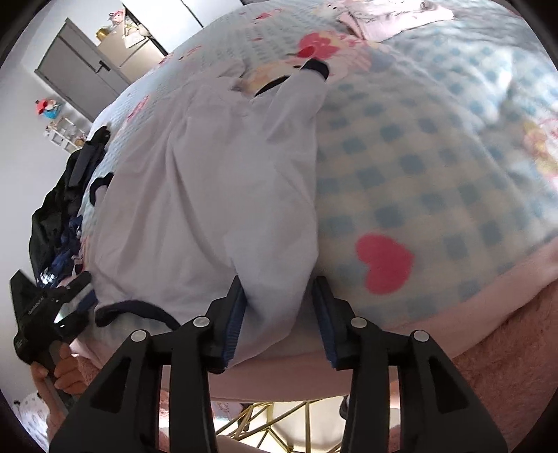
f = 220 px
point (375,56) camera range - 0.18 meters.
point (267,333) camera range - 0.11 meters.
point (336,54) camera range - 0.21 meters.
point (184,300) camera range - 0.15 meters.
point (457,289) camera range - 0.08 meters.
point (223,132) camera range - 0.18 meters.
